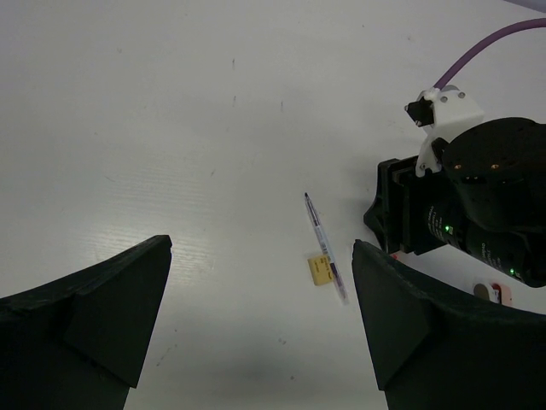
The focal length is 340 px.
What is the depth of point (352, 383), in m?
0.383
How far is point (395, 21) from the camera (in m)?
0.535
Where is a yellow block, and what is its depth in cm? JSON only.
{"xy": [319, 265], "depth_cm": 39.7}
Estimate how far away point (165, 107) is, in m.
0.408
